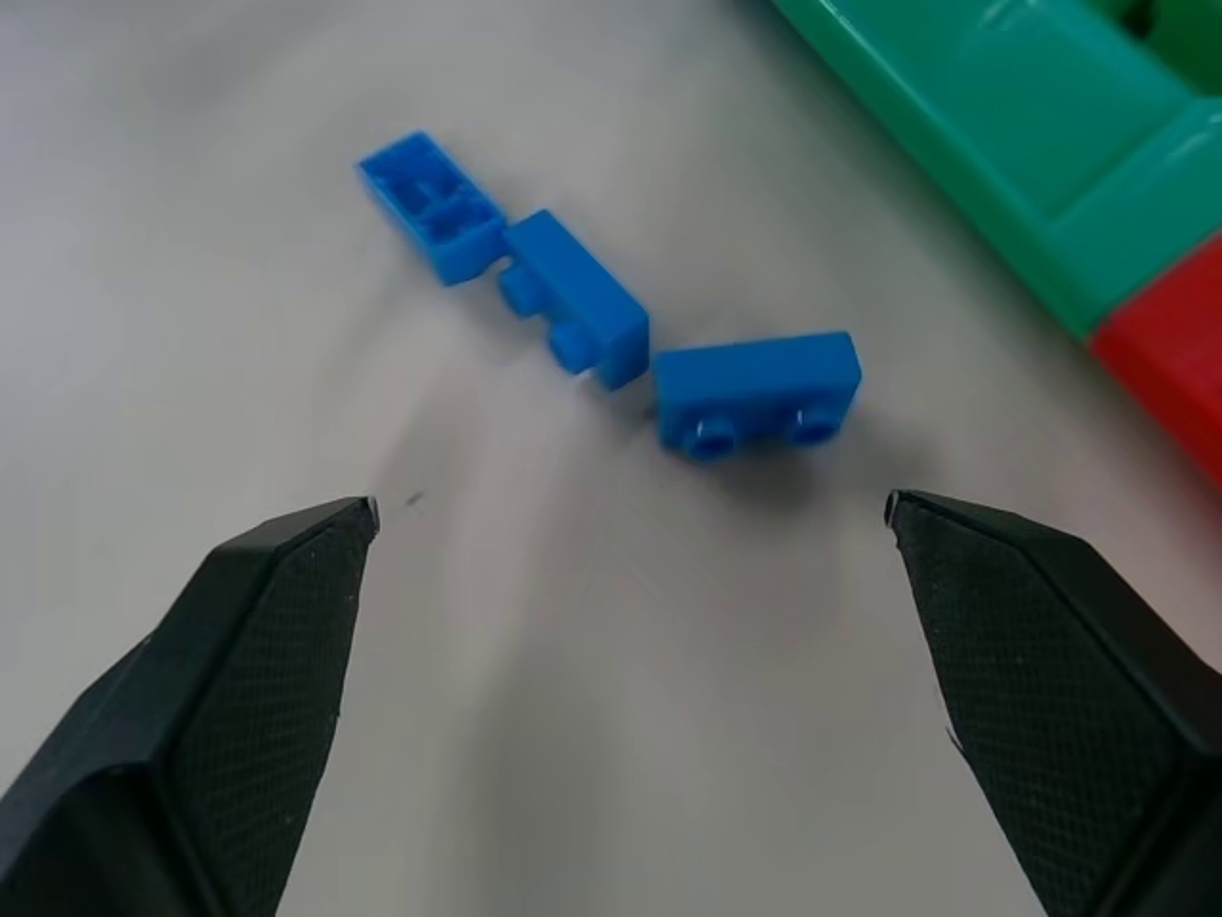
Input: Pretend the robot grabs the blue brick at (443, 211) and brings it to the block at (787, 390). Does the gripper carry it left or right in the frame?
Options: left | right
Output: right
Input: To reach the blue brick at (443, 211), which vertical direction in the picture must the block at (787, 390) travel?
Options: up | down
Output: up
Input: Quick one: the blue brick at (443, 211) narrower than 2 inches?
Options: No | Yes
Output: Yes
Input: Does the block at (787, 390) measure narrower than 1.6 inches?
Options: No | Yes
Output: Yes
